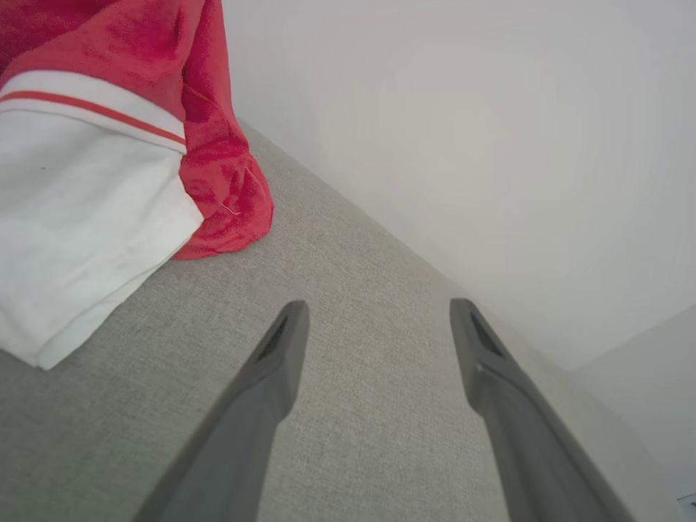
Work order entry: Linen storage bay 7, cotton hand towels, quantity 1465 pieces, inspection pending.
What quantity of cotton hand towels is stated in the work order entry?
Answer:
1465 pieces
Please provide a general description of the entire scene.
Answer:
The photo shows a grey-brown, fabric-like surface bordered by a plain pale upright surface on the right. Red, plush-looking fabric and a white cloth lie at the upper left. Two grey gripper fingers reach into view from the bottom, with nothing held between them.
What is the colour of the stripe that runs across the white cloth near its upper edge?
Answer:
Red
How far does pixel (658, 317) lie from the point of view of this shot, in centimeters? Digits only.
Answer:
64.9
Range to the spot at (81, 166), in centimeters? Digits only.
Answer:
17.0
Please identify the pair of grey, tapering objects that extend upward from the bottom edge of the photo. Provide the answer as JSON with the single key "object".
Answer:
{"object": "gripper fingers"}
